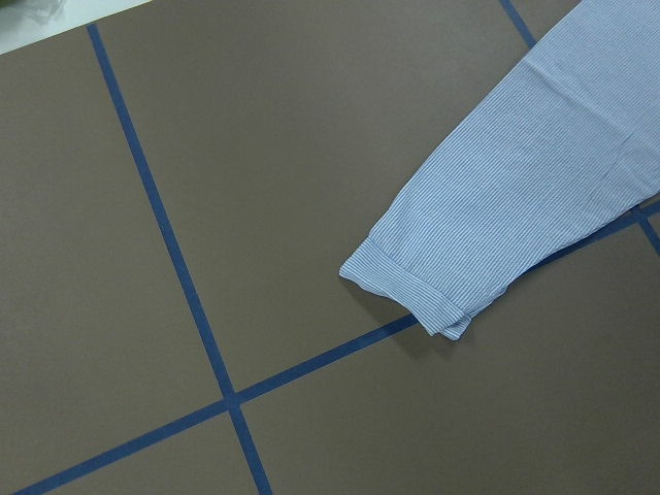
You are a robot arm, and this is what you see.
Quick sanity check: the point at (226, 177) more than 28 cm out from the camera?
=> Yes.
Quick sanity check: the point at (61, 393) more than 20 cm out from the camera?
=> Yes.
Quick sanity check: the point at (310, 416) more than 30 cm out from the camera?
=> Yes.
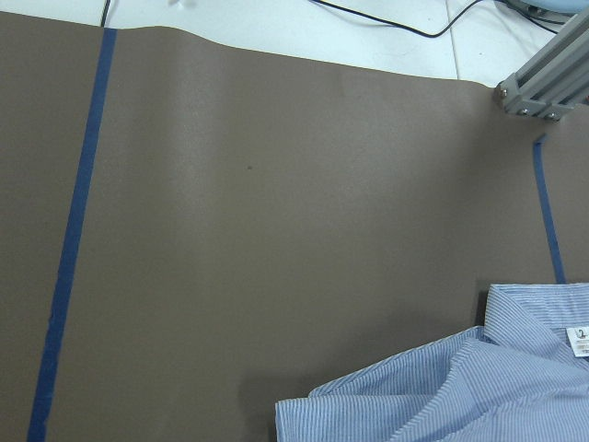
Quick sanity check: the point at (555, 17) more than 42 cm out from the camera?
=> Yes.
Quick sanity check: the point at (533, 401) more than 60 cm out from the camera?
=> No.
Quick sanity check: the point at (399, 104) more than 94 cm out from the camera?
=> No.
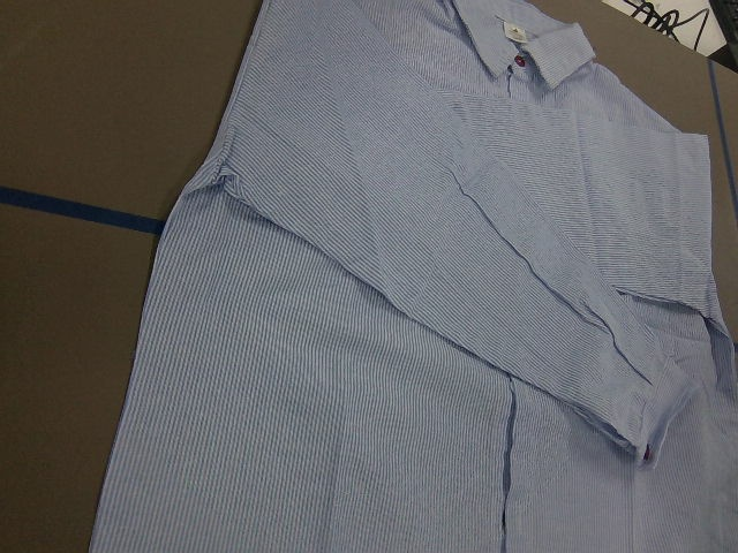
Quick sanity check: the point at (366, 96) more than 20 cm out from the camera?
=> Yes.
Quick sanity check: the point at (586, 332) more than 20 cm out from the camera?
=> Yes.
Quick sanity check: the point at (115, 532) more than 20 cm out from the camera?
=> Yes.
